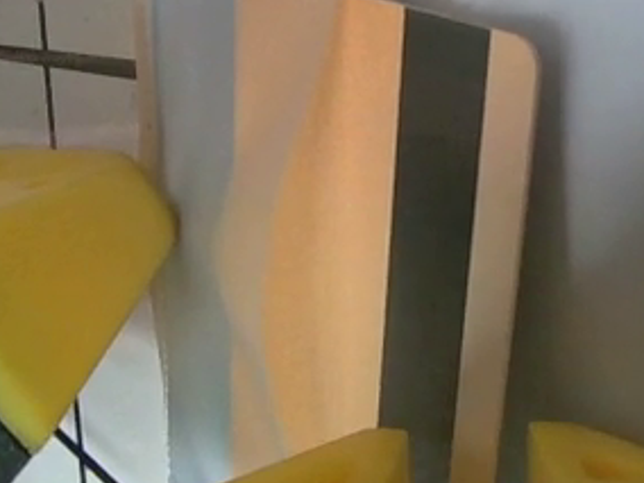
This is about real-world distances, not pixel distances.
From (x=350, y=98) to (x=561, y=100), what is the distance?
0.029 metres

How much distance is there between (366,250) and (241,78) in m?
0.035

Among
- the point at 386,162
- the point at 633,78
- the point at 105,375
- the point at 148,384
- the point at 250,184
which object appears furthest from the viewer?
the point at 105,375

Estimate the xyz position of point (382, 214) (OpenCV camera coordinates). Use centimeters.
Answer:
(0.7, -0.3, 10.4)

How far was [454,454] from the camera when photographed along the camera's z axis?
0.329 ft

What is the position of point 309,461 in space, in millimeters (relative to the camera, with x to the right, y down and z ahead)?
(-1, 20, 85)

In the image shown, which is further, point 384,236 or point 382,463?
point 384,236

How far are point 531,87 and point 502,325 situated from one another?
25mm

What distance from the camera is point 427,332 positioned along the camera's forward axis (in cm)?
10.1

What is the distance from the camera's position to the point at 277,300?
12.9 cm

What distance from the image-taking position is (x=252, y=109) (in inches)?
4.97

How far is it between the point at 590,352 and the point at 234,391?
0.073 meters

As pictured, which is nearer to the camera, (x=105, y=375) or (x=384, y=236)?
(x=384, y=236)

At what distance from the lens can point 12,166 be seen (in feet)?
0.504

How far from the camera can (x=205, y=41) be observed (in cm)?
13.6

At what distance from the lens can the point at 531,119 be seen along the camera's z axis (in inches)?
3.26

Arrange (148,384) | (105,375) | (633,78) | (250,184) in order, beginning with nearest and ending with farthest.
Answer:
(633,78) < (250,184) < (148,384) < (105,375)

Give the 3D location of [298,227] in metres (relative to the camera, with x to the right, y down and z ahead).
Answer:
(-0.003, -0.002, 0.121)

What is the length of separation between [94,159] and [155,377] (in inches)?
2.48

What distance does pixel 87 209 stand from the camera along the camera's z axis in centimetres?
13.8

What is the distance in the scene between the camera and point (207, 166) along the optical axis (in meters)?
0.142

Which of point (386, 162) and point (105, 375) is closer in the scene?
point (386, 162)
